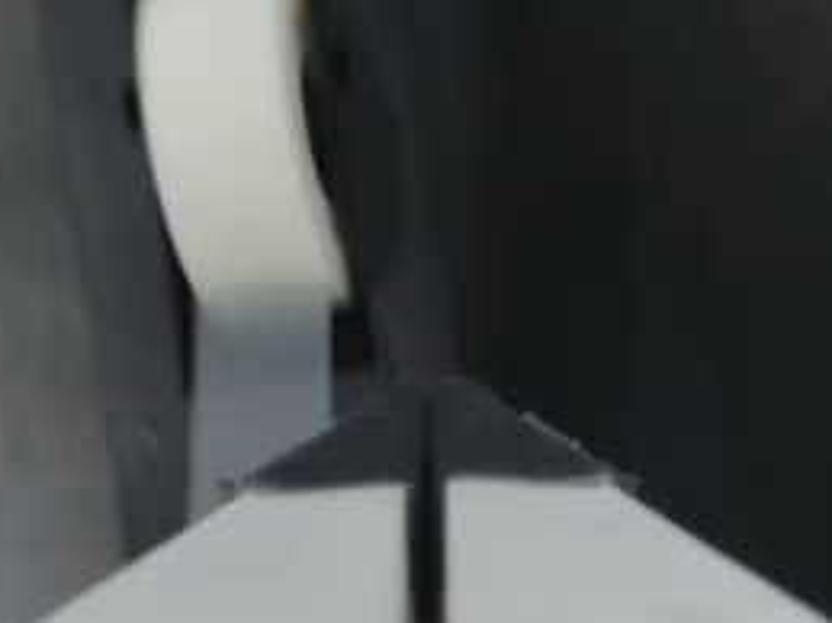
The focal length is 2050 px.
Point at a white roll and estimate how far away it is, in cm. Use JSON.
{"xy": [226, 11], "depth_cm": 27.0}
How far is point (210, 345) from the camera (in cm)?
28.0
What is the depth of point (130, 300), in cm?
28.6
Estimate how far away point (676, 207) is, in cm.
32.3
